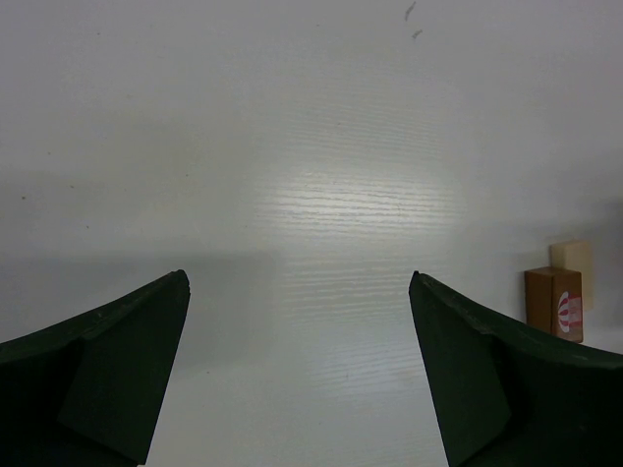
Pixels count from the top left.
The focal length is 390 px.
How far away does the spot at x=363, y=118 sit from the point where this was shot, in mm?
274 millimeters
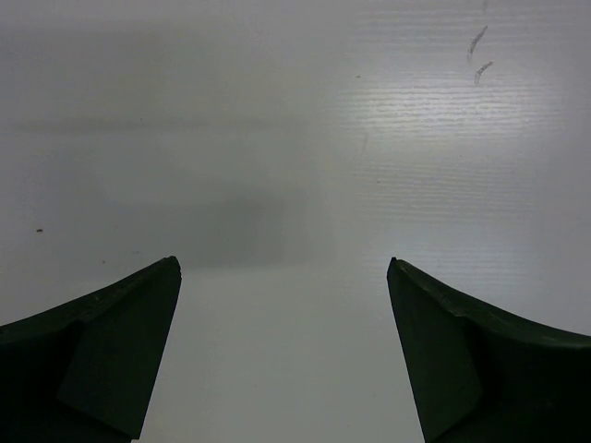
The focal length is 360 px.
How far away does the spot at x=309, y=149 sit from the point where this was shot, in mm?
232 millimeters
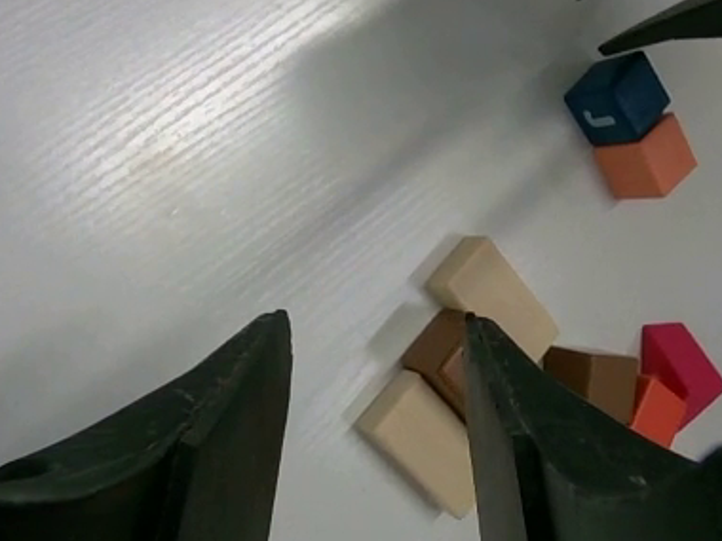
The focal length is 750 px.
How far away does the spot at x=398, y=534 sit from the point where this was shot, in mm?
307 millimeters
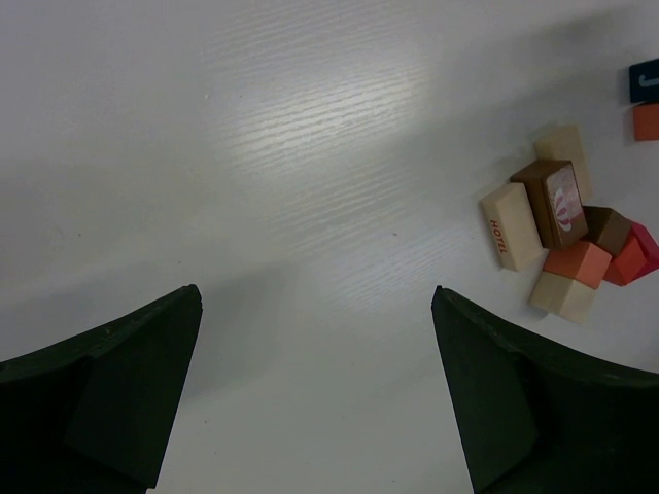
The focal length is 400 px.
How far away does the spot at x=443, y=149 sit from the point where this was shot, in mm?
269 millimeters
